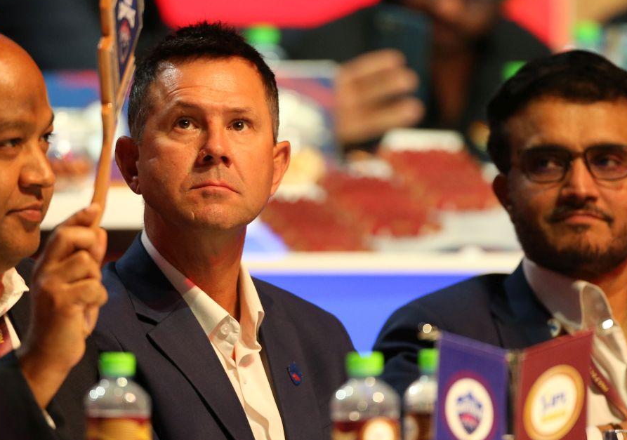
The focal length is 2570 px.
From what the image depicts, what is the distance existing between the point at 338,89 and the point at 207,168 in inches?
230

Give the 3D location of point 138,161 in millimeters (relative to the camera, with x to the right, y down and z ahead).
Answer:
(-329, -111, 4832)

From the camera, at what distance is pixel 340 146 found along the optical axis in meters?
9.66

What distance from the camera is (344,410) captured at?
3652mm

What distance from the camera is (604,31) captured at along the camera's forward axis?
31.8ft

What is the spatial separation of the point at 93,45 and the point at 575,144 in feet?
19.8

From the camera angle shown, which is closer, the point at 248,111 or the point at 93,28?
the point at 248,111

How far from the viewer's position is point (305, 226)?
26.0 feet

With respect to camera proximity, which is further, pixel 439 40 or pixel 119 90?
pixel 439 40

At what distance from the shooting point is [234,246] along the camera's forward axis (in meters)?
4.84

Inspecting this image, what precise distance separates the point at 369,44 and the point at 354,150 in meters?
2.32

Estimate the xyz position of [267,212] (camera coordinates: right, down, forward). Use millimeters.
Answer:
(-143, -22, 8046)

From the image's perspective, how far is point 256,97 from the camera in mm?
4841

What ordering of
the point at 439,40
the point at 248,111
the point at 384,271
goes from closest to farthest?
1. the point at 248,111
2. the point at 384,271
3. the point at 439,40

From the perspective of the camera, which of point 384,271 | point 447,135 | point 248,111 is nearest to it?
point 248,111

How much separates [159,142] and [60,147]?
10.5 ft

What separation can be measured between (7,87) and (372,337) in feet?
10.7

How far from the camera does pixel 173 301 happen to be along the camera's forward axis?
4714 mm

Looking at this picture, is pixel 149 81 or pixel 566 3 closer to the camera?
pixel 149 81

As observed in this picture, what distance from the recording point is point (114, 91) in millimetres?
3808

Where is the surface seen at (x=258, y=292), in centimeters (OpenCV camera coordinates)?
(-11, 14, 513)

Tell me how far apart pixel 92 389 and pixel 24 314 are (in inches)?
15.1

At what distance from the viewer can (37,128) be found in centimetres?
424
